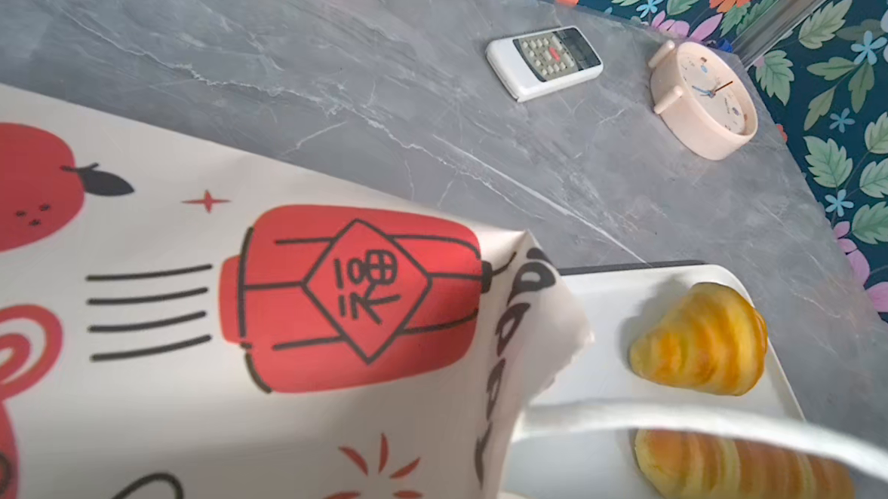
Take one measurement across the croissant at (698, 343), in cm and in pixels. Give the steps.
Real size ≈ 7.9 cm
Edge pixels: (691, 388), (710, 282)
Size in the image = sqrt((710 - 691)^2 + (388 - 282)^2) = 108 px
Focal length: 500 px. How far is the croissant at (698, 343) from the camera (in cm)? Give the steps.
Distance from the camera = focal length * real size / size in the image = 500 * 7.9 / 108 = 36.6 cm
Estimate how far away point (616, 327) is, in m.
0.38
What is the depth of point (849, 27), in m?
0.66
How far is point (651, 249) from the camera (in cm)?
44.1
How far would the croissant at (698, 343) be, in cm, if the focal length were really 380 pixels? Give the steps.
Distance from the camera = focal length * real size / size in the image = 380 * 7.9 / 108 = 27.8 cm
